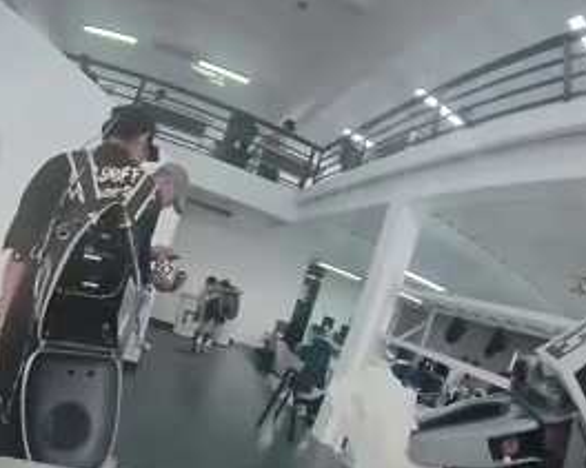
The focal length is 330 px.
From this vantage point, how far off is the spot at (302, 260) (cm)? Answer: 545 cm
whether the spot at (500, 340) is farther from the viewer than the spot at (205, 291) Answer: no
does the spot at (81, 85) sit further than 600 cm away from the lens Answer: no
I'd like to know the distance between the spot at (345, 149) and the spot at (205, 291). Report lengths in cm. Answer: 302 cm
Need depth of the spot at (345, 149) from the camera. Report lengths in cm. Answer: 530 cm
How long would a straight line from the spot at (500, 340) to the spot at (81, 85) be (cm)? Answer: 433 cm
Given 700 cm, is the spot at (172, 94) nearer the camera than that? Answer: yes
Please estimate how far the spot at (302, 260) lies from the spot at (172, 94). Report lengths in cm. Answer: 331 cm
